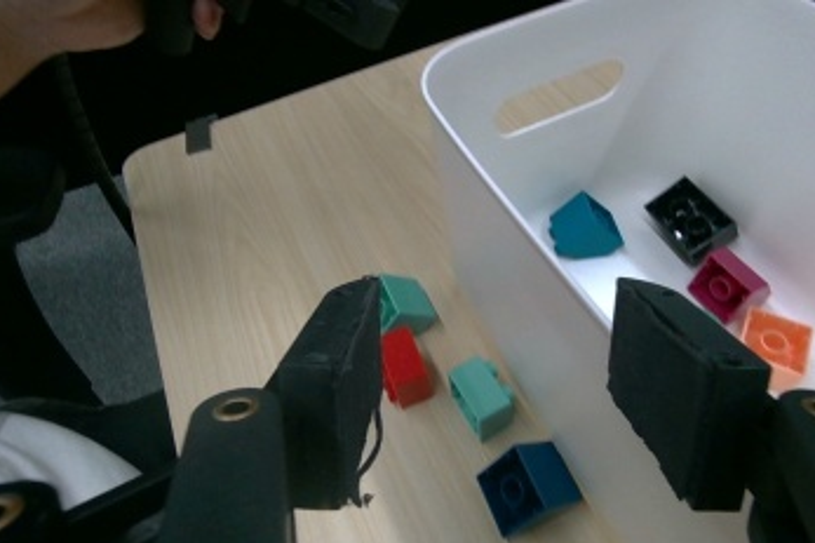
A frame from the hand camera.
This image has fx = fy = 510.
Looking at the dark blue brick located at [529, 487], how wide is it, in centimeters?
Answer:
4.0
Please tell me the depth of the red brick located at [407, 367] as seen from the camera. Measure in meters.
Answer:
0.264
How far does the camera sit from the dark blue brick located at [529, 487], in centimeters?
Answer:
23.4
